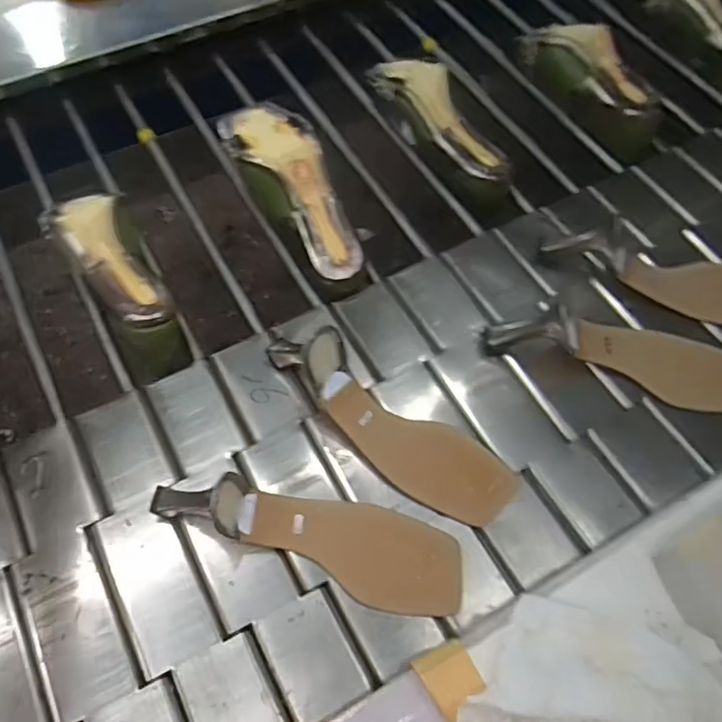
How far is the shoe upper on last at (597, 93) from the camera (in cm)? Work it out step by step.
Edge pixels: (532, 31), (651, 149)
Actual span ≈ 19.8 cm
Apparent span = sqrt((651 - 532)^2 + (149 - 31)^2) = 168 px
Focal length ≈ 600 px
Depth = focal length * actual span / apparent span = 600 * 19.8 / 168 = 70.7 cm
